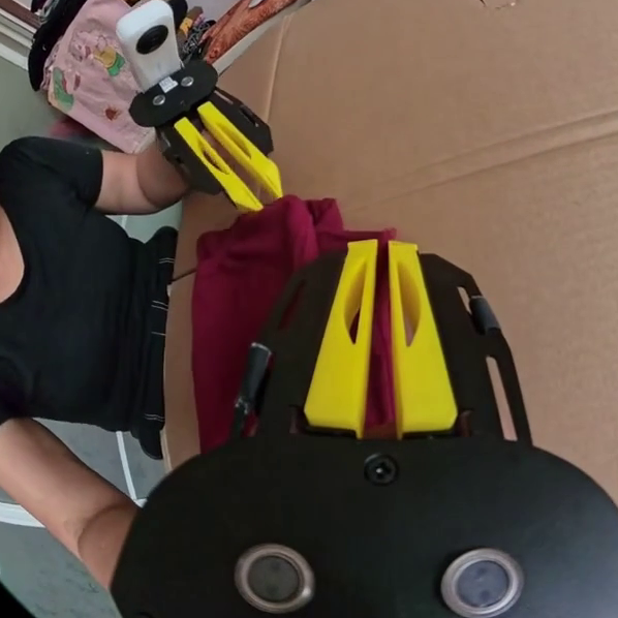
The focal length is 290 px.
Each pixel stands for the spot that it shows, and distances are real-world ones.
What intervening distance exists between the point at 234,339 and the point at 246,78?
0.571m

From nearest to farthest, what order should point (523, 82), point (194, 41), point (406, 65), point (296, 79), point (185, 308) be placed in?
point (523, 82) < point (406, 65) < point (296, 79) < point (185, 308) < point (194, 41)

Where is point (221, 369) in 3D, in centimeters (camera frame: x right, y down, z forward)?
(-11.3, 7.8, 37.2)

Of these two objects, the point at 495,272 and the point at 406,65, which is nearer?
the point at 495,272

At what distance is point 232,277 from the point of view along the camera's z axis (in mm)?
374

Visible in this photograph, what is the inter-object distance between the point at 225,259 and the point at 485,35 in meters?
0.453

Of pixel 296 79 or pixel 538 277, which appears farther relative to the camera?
pixel 296 79

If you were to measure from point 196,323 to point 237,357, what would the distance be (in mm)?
92

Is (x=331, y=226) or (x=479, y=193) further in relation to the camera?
(x=331, y=226)

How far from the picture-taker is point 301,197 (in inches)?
14.02

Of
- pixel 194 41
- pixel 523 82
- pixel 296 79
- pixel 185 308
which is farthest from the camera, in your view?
pixel 194 41

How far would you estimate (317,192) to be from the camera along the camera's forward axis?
0.339 meters

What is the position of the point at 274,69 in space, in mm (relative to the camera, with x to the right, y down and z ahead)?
(-99, -467, 460)

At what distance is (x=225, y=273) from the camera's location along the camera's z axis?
1.257ft

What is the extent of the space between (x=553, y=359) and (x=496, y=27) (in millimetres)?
402

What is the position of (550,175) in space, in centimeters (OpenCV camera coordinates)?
(20.8, -11.1, 17.4)

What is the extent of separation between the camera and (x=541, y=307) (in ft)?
0.597

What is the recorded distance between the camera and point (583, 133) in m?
0.148

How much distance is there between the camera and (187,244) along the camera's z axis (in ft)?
1.815

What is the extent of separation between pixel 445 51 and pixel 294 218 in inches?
11.61

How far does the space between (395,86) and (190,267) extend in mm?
455

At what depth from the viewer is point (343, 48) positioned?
13.85 inches

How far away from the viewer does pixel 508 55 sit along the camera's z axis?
0.188m
